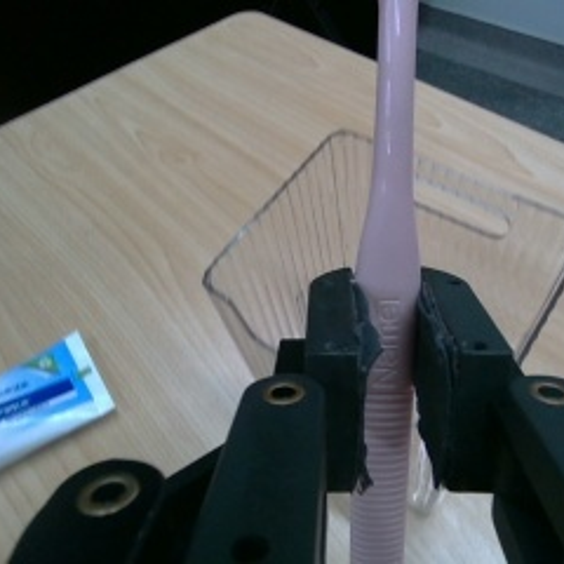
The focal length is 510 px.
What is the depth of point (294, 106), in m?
0.43
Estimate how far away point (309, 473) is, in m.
0.06
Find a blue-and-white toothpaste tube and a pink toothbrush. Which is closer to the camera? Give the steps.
Blue-and-white toothpaste tube: at (45, 398), depth ≈ 26.2 cm
Pink toothbrush: at (386, 266), depth ≈ 8.9 cm
Compare the depths: 8.9 < 26.2
Closer: pink toothbrush
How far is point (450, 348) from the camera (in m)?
0.08
